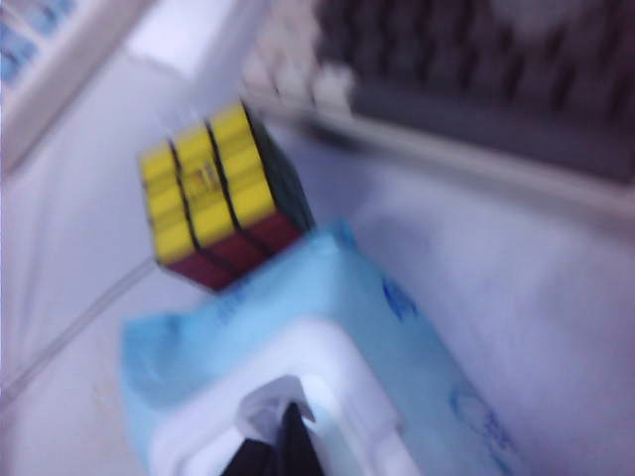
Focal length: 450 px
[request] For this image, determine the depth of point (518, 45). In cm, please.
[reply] About 18.2 cm
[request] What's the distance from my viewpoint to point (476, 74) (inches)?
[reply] About 7.4 in
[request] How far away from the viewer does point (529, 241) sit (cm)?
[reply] About 19.5 cm
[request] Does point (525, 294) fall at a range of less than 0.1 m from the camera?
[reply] Nope
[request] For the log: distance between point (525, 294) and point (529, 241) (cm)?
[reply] About 2.3 cm
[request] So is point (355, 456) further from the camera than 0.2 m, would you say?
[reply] Nope
